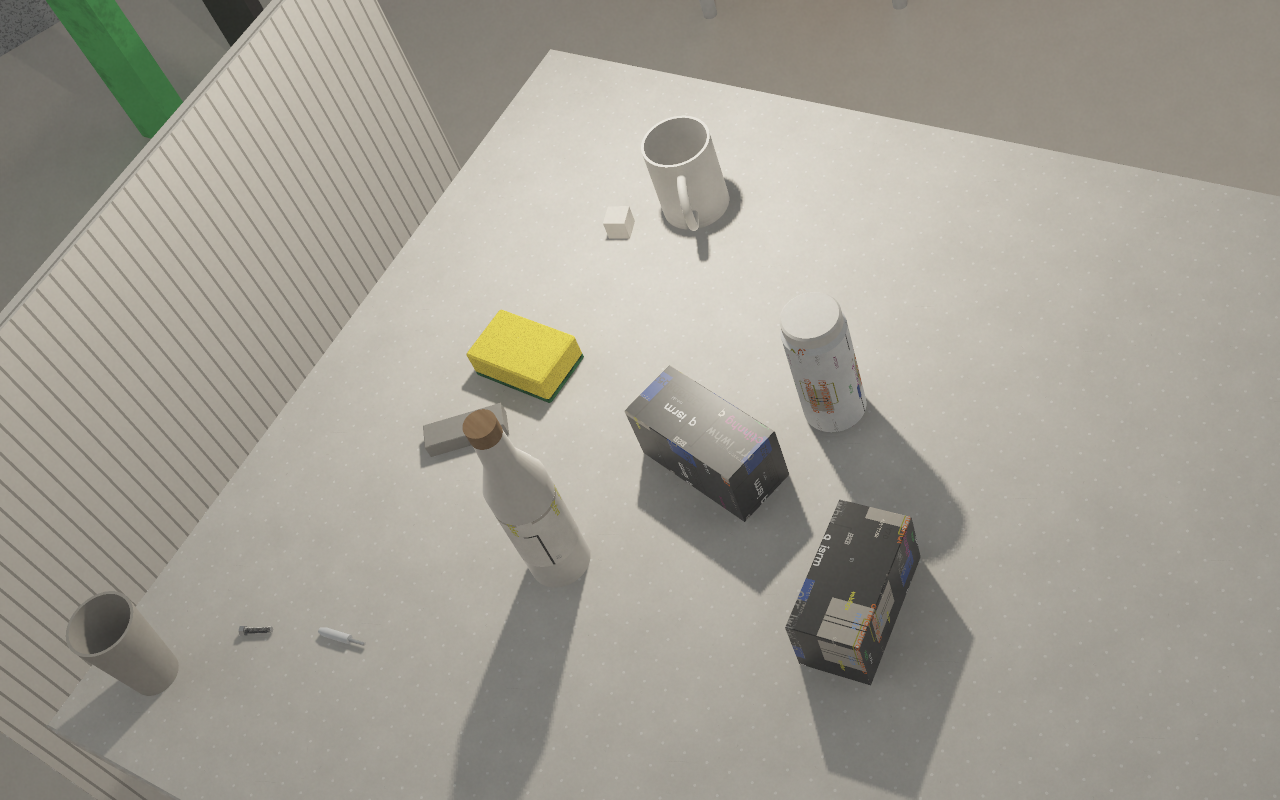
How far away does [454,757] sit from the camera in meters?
1.382

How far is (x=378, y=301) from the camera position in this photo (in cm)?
174.1

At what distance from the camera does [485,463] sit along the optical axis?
1.320 metres

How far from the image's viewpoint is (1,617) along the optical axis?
179.9 cm

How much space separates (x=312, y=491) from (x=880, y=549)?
0.618 meters

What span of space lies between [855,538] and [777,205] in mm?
477

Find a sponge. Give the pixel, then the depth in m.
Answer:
(525, 355), 1.588 m

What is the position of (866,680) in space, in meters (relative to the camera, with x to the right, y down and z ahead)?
(0.192, 0.238, 1.314)

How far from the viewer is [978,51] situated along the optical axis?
2.843 metres

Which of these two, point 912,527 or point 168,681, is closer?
point 912,527

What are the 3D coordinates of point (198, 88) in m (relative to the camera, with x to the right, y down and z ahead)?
(-0.528, -0.373, 1.852)

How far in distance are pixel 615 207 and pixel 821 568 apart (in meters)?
0.549

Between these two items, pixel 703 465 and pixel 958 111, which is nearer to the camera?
pixel 703 465

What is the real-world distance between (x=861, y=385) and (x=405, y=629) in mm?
491

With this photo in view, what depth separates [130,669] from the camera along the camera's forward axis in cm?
145.4

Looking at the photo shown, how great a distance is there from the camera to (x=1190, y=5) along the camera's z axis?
9.097ft

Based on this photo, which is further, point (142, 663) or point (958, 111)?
point (958, 111)

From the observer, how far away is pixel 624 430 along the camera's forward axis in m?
1.546
